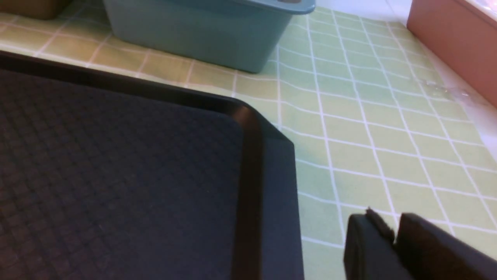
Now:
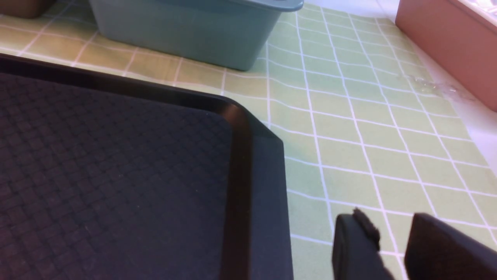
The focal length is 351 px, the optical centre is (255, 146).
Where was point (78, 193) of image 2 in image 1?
[92, 192]
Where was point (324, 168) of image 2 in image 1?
[334, 171]
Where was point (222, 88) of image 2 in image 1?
[233, 89]
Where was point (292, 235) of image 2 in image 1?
[303, 237]
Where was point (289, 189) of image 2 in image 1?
[299, 192]
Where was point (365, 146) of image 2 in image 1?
[376, 149]
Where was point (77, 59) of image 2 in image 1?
[91, 60]
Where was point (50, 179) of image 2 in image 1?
[65, 178]
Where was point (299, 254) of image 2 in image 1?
[310, 256]
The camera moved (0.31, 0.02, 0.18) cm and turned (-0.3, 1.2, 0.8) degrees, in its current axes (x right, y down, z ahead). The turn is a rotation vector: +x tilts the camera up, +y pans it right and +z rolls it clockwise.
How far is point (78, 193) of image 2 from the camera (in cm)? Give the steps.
Same point in image 1: (92, 192)
Lens distortion: small
With the camera's turn undone = (92, 192) rotated by (0.3, -1.2, -0.8) degrees = (84, 193)
Disparity in x = 84 − 78 = 6 px, too small to triangulate
Estimated depth ≈ 22.1 cm
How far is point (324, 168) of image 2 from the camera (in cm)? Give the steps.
Same point in image 1: (334, 171)
Lens distortion: small
With the camera's turn undone = (334, 171) rotated by (0.3, -1.2, -0.8) degrees = (327, 168)
Disparity in x = 327 − 324 = 3 px, too small to triangulate
Estimated depth ≈ 28.0 cm
